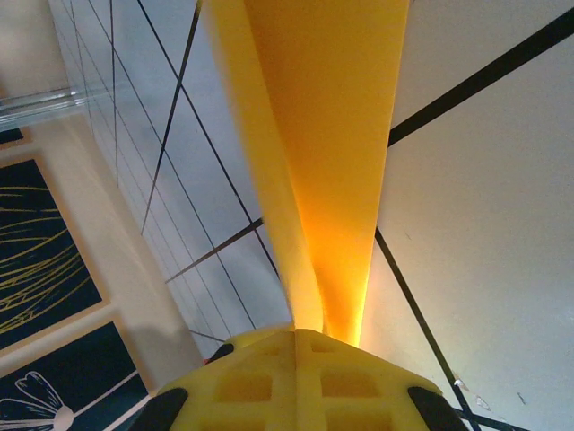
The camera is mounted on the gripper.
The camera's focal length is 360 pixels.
- Give me the range from the camera to the point at (300, 80). Reply in plain English.
- Around 11.7 cm.
- Distance from the point at (520, 160) to the point at (300, 80)? Reply in plain English.
- roughly 7.0 cm
- Please identify which of the point at (332, 118) and the point at (553, 313) is nearest the camera. Reply in plain English.
- Closer: the point at (553, 313)
- What is the direct line distance between the point at (527, 237) and the point at (94, 104)? Reply in plain English.
- My estimate is 56.7 cm.
- Give me the range from the camera to the point at (520, 160). Reply in plain English.
- Depth: 7.8 cm.
- how about the point at (527, 237), is it farther than 20 cm from the camera
(yes/no)
- No.
